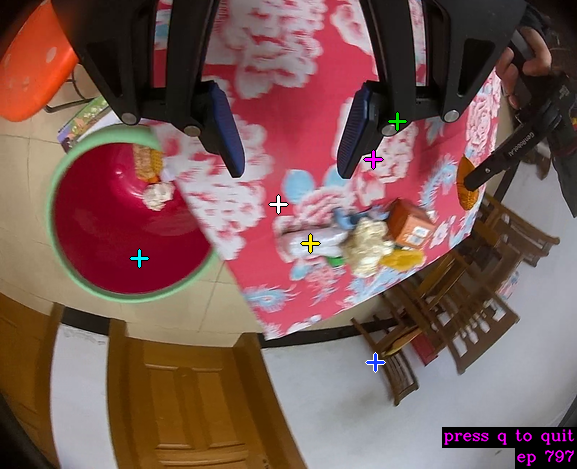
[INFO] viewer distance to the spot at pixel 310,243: 229 mm
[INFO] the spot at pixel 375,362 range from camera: 1599 mm
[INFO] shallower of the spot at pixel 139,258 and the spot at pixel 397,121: The spot at pixel 397,121
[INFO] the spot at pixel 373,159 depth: 229 mm
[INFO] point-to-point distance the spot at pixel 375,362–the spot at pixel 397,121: 2072 mm
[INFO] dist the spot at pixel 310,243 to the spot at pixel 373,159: 118 mm
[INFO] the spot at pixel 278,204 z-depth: 223 mm
